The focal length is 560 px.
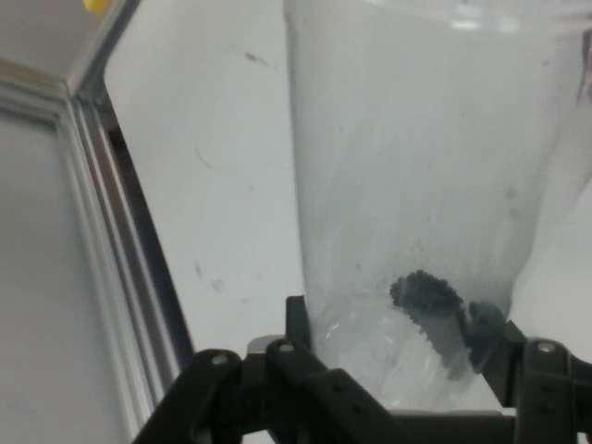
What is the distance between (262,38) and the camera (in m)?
0.55

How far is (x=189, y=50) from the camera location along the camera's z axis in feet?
2.11

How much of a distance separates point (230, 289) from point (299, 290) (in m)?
0.09

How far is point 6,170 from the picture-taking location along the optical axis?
30.96 inches

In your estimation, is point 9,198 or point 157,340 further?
point 9,198

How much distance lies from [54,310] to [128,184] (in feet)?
0.67

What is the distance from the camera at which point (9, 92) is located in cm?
85.7

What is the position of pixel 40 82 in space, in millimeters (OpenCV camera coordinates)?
(-409, -221, 903)

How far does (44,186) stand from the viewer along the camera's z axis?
819 mm

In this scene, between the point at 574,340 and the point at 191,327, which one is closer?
the point at 574,340

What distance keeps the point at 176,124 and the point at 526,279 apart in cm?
43.2

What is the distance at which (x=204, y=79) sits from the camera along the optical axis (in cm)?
61.0

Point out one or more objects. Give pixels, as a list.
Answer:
- jar (416, 166)

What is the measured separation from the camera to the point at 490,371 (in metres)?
0.16

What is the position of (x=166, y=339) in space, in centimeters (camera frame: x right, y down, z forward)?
(-13.8, 12.5, 59.6)

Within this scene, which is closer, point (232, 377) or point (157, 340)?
point (232, 377)

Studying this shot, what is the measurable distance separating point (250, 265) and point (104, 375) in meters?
0.29

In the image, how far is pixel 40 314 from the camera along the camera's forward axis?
0.67 m
